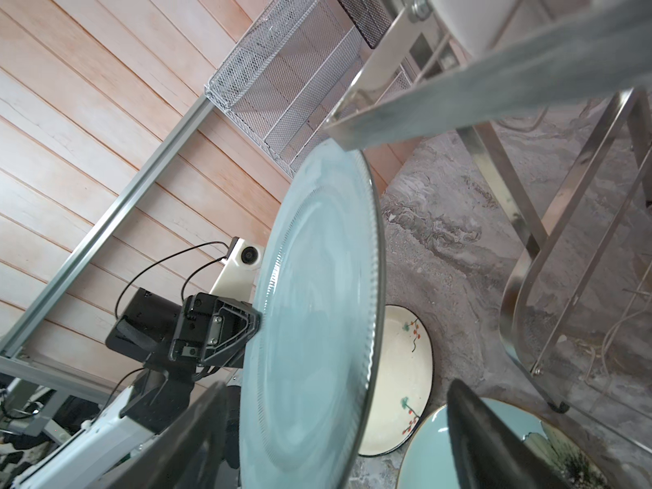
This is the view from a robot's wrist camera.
**Is the pale blue plate seen at (342, 292) beyond where the jaws end up after a 9 cm advance along their pointing direction?
A) No
B) Yes**
A

